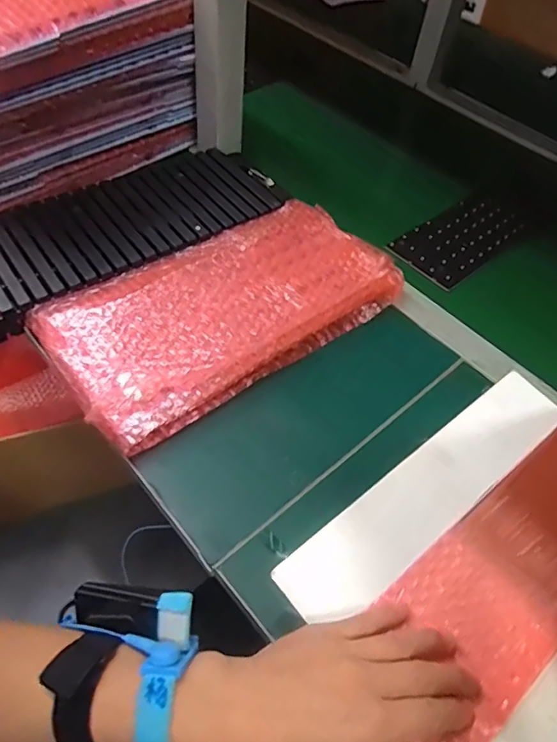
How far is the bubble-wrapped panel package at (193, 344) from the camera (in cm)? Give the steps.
Edges: (88, 421), (379, 250)
True size ≈ 31.8 cm
Apparent size = √((379 − 88)² + (421 − 250)²) = 338 px
Focal length ≈ 500 px
Depth = focal length × true size ÷ apparent size = 500 × 31.8 ÷ 338 = 47.0 cm
